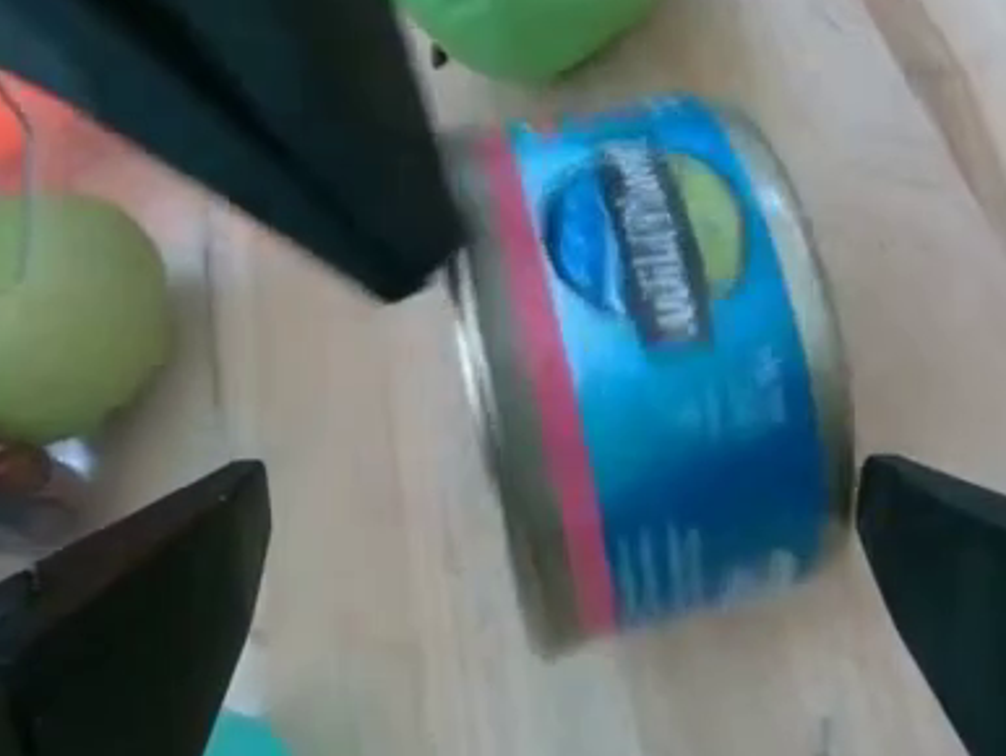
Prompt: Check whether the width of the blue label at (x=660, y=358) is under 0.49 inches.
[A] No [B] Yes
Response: [A] No

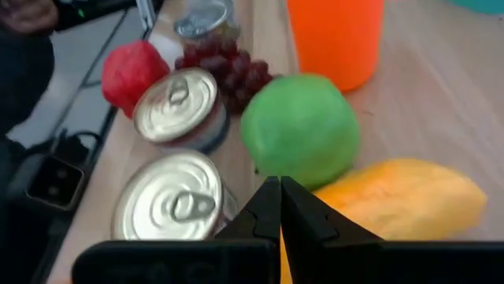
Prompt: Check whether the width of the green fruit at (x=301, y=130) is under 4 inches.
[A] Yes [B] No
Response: [A] Yes

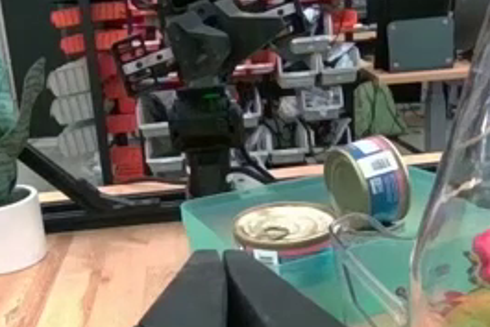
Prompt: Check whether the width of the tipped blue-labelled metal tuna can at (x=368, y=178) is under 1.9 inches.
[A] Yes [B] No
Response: [B] No

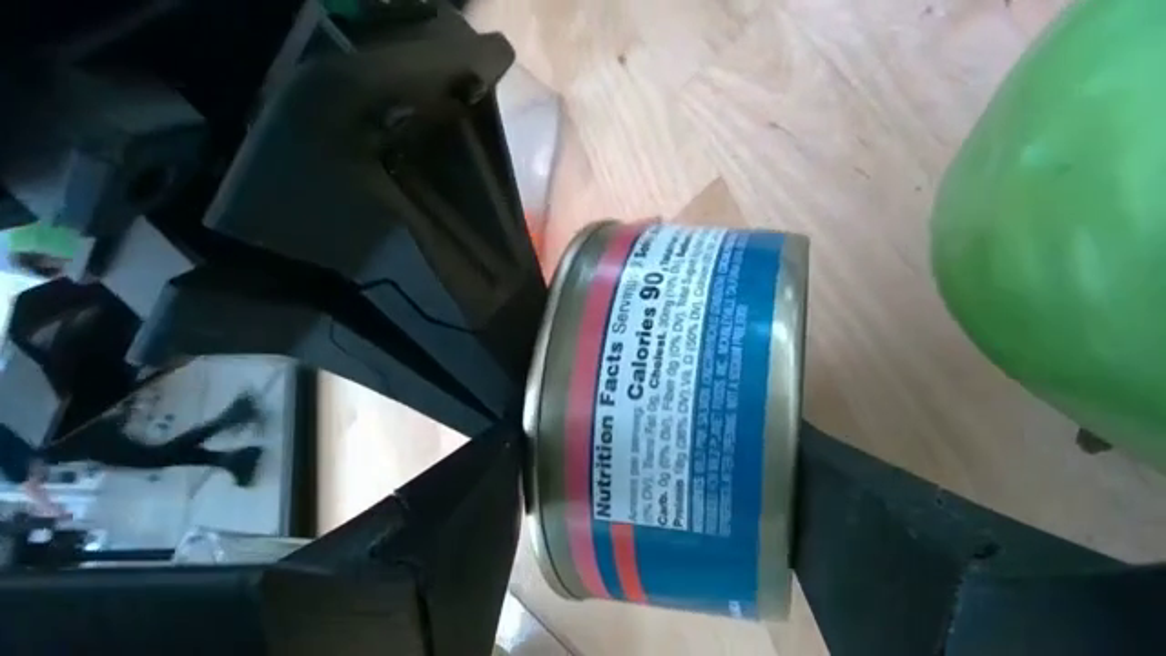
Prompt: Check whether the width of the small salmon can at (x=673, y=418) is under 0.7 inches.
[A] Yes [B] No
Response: [B] No

